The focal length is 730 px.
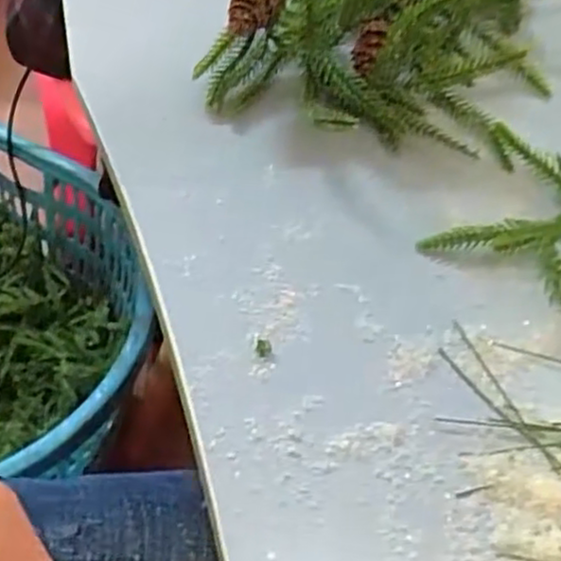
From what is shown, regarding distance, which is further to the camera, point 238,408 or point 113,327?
point 113,327

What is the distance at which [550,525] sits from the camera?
0.253m

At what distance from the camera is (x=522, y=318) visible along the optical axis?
0.307 m

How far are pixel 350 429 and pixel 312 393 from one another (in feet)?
0.063

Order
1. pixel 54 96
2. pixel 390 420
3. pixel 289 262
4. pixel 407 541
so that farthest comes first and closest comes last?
pixel 54 96
pixel 289 262
pixel 390 420
pixel 407 541

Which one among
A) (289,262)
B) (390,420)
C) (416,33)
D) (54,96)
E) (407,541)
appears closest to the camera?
(407,541)

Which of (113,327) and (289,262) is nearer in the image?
(289,262)

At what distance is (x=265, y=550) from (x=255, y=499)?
16 millimetres

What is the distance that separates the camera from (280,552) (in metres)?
0.239

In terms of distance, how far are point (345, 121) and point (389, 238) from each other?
0.056 metres

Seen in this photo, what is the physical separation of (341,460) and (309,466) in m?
0.012

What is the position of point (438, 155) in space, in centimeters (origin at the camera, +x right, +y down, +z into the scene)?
(7.7, -6.1, 35.4)

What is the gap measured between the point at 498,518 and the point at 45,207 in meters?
0.845

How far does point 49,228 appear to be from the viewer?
990 millimetres

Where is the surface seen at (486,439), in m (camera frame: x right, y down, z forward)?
(0.074, 0.057, 0.270)

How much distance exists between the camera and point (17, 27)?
2.248 feet

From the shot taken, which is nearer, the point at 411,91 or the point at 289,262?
the point at 289,262

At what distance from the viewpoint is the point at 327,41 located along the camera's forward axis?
37.6 cm

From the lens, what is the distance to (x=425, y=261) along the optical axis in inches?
12.61

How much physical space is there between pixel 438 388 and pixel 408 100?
0.152 m

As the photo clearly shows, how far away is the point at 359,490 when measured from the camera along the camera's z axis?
25.3cm

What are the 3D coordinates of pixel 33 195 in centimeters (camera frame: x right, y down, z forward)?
(-33.5, -11.5, 96.5)

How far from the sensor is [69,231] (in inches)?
38.86
